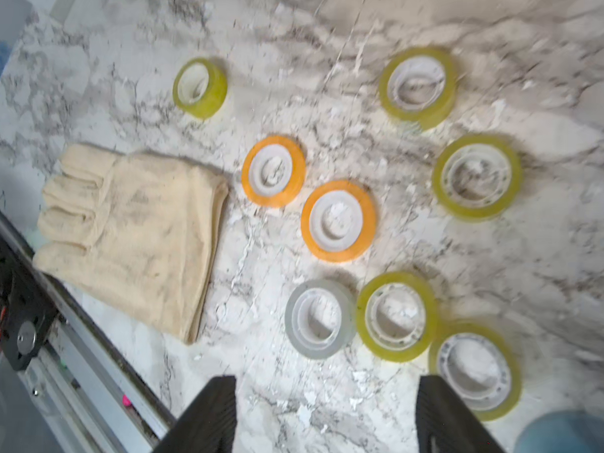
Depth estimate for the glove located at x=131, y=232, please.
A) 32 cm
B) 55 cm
A) 32 cm

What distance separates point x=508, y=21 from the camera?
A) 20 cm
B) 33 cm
A) 20 cm

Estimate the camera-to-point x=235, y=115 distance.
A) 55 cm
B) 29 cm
B) 29 cm

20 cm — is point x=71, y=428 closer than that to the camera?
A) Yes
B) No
B) No

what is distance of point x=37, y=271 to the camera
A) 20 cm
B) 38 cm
B) 38 cm

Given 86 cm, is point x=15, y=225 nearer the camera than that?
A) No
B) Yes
B) Yes

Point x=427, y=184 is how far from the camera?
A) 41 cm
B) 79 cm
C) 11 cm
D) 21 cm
D) 21 cm

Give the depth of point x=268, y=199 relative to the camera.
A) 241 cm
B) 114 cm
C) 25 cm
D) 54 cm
C) 25 cm

